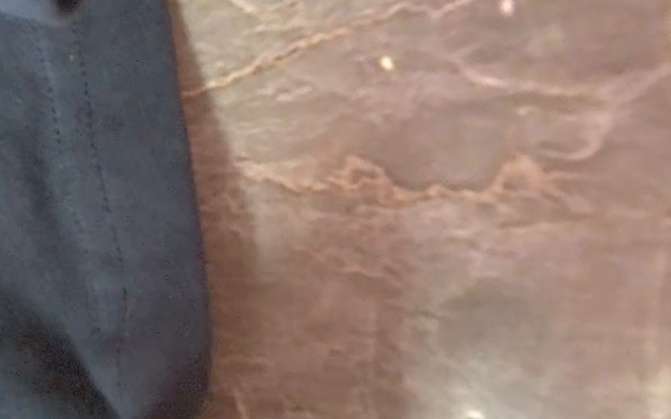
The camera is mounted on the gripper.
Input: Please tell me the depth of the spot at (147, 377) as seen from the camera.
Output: It's 9.7 centimeters away.
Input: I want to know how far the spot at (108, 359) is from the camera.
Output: The spot at (108, 359) sits about 9.5 centimeters away.
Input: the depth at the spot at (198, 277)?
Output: 9.6 centimeters.
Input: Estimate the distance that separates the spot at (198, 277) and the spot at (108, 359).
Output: The distance is about 2.2 centimeters.
